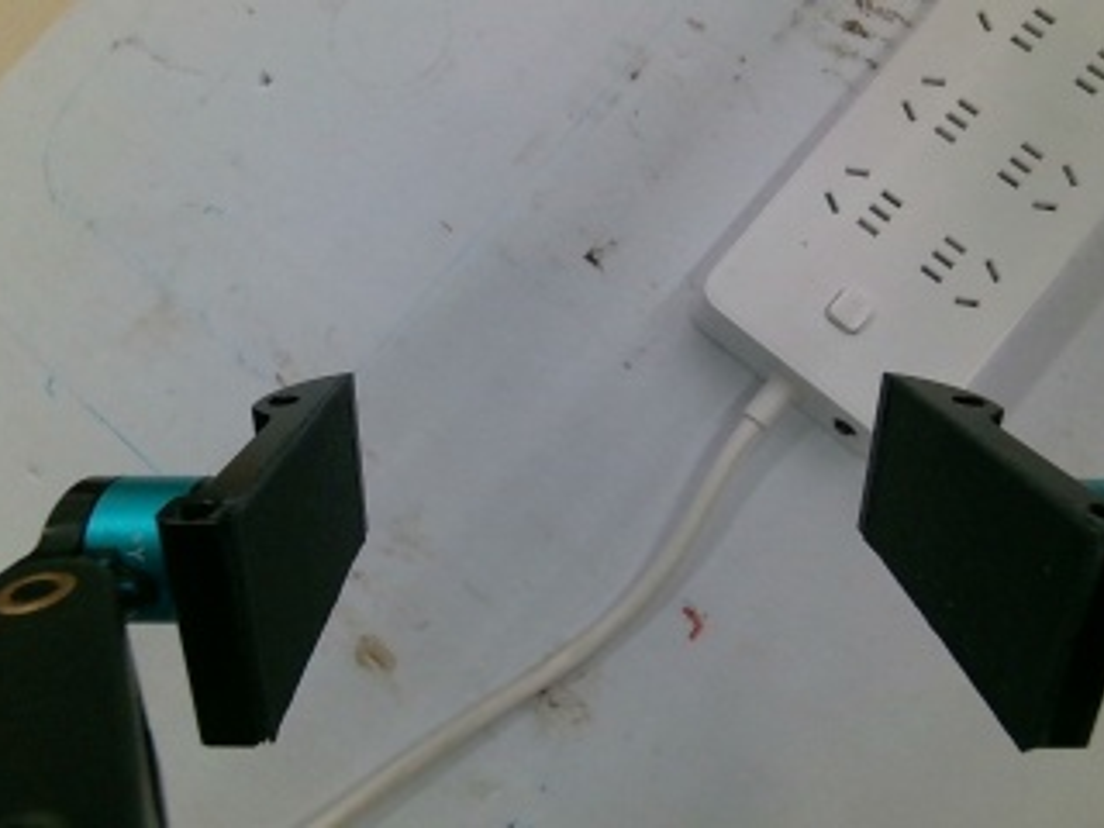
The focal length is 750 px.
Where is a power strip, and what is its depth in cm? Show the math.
Pixel: (891, 267)
Edge pixels: (880, 75), (1079, 246)
Span in pixels = √((1079 − 880)² + (246 − 75)²) = 262 px
True span ≈ 8.6 cm
Distance from the camera = focal length × true span / span in pixels = 750 × 8.6 / 262 = 24.6 cm
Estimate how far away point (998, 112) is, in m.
0.248
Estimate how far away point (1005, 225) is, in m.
0.242
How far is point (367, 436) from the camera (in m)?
0.278
